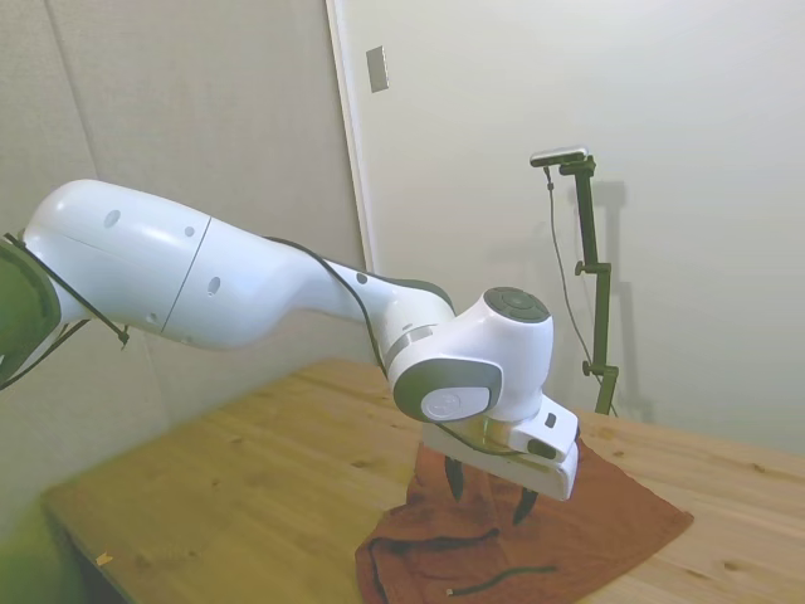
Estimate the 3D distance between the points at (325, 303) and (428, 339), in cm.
12.3
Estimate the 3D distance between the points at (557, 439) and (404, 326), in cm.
21.0
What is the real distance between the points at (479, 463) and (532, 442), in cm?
10.7
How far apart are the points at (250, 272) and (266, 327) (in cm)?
5.4
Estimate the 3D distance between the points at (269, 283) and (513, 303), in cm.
23.8
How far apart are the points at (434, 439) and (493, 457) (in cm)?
8.0
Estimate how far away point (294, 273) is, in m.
0.45
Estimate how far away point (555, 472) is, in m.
0.57
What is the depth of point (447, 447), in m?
0.64
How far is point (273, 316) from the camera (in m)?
0.42
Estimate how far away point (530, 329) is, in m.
0.48
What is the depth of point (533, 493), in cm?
61.6
